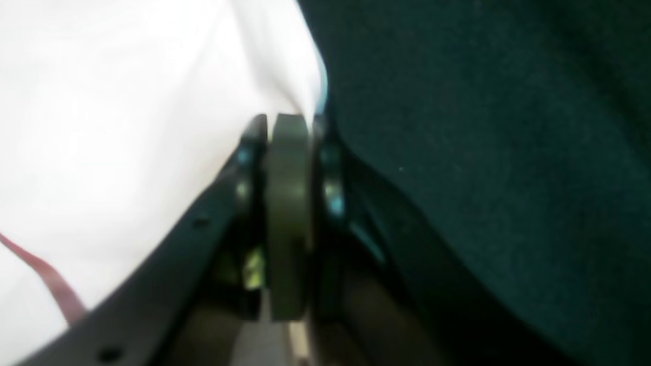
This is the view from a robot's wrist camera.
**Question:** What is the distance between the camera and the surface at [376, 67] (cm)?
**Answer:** Somewhere near 14.0 cm.

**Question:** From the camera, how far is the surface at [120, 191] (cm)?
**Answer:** Somewhere near 13.8 cm.

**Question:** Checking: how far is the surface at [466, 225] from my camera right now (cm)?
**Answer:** Maybe 13.8 cm.

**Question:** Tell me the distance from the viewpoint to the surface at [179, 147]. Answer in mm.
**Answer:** 131 mm from the camera.

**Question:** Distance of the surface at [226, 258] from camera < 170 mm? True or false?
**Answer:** true

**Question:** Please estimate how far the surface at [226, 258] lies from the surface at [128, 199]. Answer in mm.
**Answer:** 70 mm

